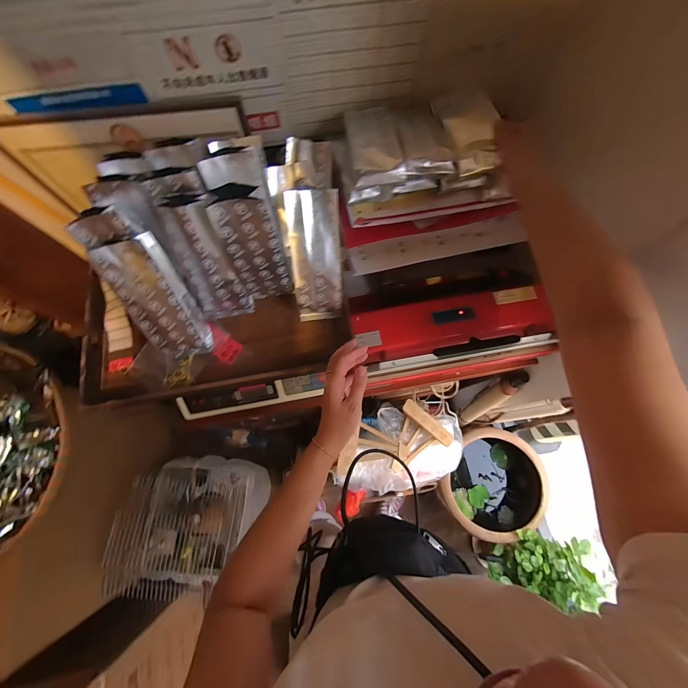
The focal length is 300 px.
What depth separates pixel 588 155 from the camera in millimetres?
644

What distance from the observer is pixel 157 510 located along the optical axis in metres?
1.077

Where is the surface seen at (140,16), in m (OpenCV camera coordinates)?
(-0.284, -0.457, 0.420)

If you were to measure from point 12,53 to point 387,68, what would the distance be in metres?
0.550

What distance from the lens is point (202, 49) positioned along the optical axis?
1.501 feet

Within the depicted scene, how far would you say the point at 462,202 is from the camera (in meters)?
0.538

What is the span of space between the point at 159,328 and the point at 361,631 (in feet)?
1.526

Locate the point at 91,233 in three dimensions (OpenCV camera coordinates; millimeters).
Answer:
(-346, -152, 412)

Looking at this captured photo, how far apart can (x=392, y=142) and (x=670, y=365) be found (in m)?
0.456

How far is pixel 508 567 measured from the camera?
96.8cm

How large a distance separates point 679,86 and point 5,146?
110.4 cm

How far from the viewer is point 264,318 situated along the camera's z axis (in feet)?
1.825

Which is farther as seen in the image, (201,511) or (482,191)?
(201,511)

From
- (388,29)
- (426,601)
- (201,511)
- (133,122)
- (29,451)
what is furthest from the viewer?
(201,511)

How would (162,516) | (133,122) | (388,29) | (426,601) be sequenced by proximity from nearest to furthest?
(426,601), (388,29), (133,122), (162,516)

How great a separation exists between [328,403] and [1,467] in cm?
74.5

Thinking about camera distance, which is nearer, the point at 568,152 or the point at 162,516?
the point at 568,152

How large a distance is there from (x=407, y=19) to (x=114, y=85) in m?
0.475

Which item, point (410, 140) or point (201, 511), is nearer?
point (410, 140)

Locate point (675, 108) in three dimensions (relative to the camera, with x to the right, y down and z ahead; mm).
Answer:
(521, -370, 473)

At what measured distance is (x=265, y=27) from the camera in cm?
44.2

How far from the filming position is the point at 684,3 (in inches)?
17.76

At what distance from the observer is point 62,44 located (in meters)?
0.427
